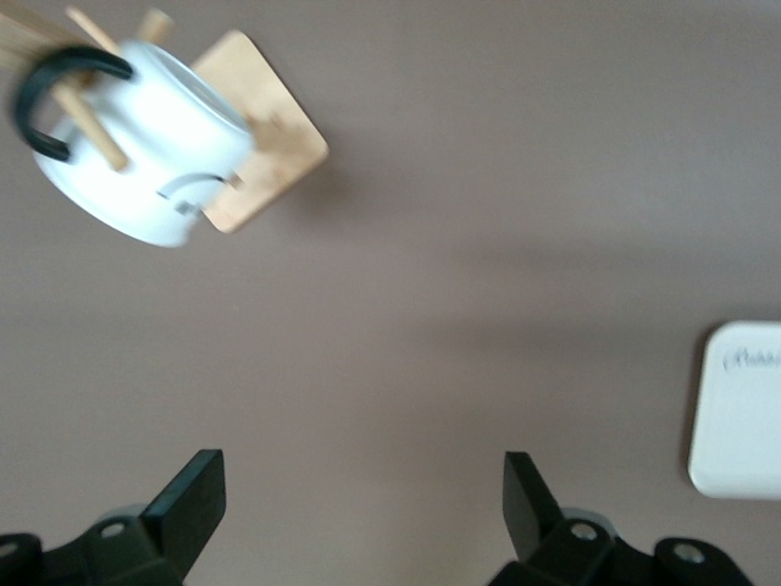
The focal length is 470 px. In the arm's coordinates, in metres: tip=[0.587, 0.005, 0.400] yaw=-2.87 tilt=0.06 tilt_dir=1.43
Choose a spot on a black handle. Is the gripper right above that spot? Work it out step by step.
Black handle: at (77, 57)
Going straight down, the gripper lands at: (394, 300)
Gap right in the picture ≈ -0.143 m
Gap up in the picture ≈ 0.170 m
Picture right, in the arm's axes = (cos(yaw), sin(yaw)) = (cos(-2.87), sin(-2.87)) = (-0.963, -0.268)
Picture up, in the arm's axes = (-sin(yaw), cos(yaw)) = (0.268, -0.963)
Move = gap right × picture right + gap up × picture up = -0.143 × (-0.963, -0.268) + 0.170 × (0.268, -0.963) = (0.183, -0.125) m
New position = tip + move = (0.587, 0.005) + (0.183, -0.125) = (0.770, -0.120) m
Distance to move = √(0.183² + (-0.125)²) = 0.222 m
Lined up (within 0.02 m)? 0.222 ≥ 0.02, so no
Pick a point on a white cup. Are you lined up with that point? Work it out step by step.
White cup: at (183, 137)
Going straight down, the gripper lands at: (394, 300)
Gap right in the picture ≈ -0.109 m
Gap up in the picture ≈ 0.138 m
Picture right, in the arm's axes = (cos(yaw), sin(yaw)) = (cos(-2.87), sin(-2.87)) = (-0.963, -0.268)
Picture up, in the arm's axes = (-sin(yaw), cos(yaw)) = (0.268, -0.963)
Move = gap right × picture right + gap up × picture up = -0.109 × (-0.963, -0.268) + 0.138 × (0.268, -0.963) = (0.142, -0.104) m
New position = tip + move = (0.587, 0.005) + (0.142, -0.104) = (0.729, -0.099) m
Distance to move = √(0.142² + (-0.104)²) = 0.176 m
Lined up (within 0.02 m)? 0.176 ≥ 0.02, so no
